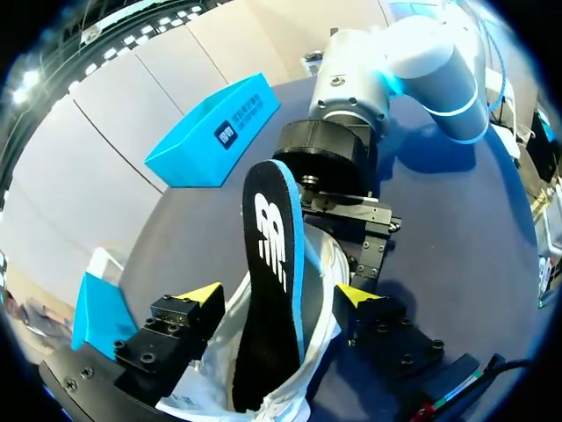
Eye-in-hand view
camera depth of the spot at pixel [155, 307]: 2.6 inches
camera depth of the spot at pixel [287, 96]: 23.1 inches
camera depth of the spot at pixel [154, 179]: 54.9 inches
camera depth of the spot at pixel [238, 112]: 16.2 inches
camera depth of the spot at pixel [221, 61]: 64.2 inches
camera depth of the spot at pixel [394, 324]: 2.2 inches
